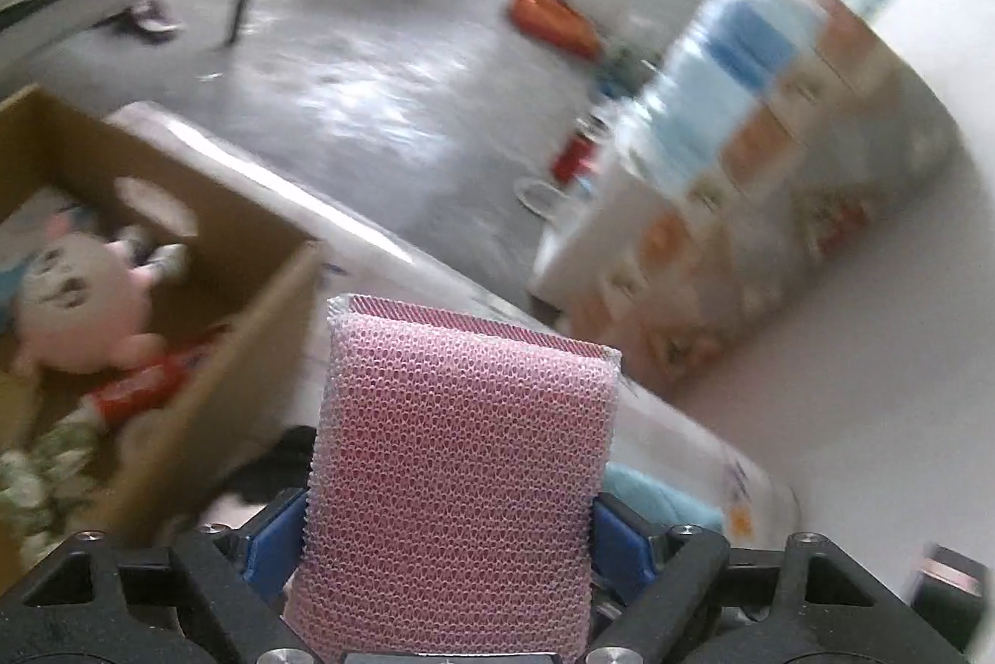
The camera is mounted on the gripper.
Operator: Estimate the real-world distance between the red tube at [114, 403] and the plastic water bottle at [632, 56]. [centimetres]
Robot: 204.6 centimetres
